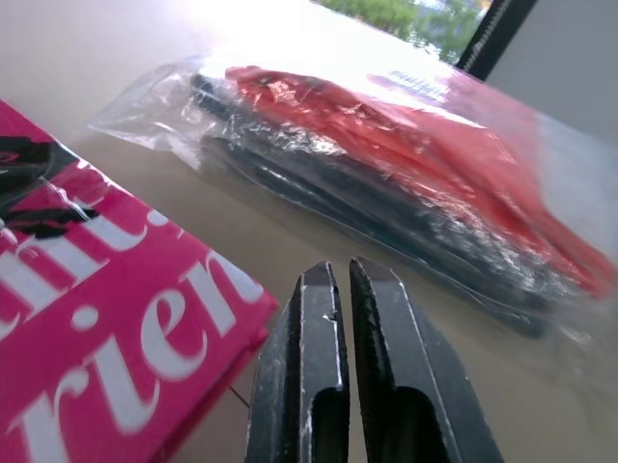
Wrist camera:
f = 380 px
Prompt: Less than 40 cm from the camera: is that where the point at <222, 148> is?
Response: Yes.

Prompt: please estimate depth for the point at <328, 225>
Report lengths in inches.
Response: 7.2 in.

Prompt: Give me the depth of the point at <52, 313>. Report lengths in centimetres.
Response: 10.3 cm.

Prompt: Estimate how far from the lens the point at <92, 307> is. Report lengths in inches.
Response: 4.2 in.

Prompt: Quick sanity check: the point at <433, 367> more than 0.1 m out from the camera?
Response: No.

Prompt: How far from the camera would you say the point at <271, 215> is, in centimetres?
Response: 18.6 cm.

